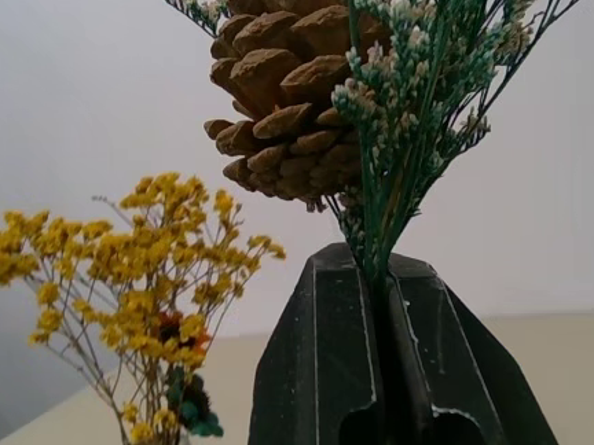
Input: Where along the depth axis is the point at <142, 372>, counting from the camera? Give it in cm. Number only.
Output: 31.0
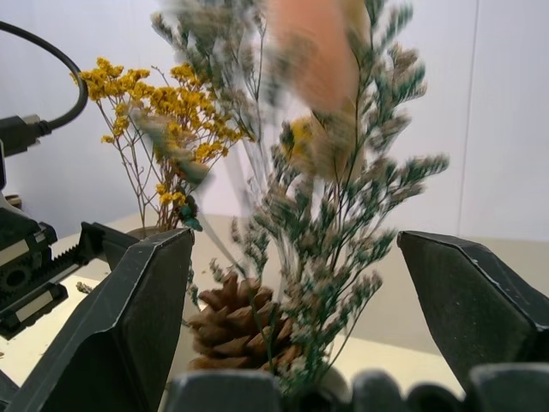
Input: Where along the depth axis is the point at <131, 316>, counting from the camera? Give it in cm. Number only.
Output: 6.1
